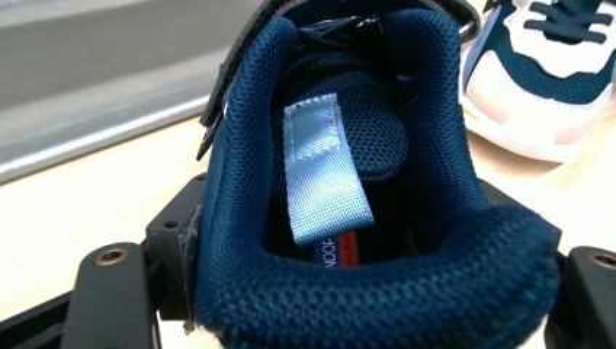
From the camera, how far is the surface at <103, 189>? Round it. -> 19 cm
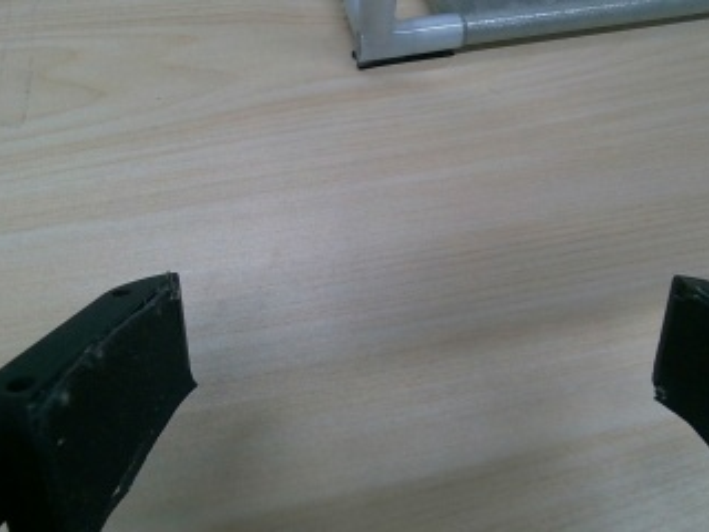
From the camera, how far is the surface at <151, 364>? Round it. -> 8 cm
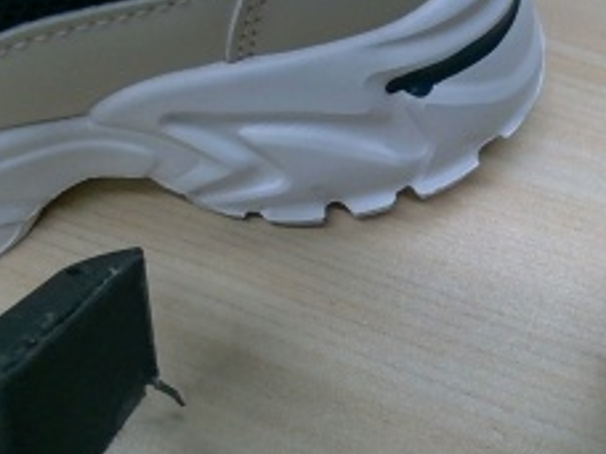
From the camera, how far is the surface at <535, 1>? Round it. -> 15 cm
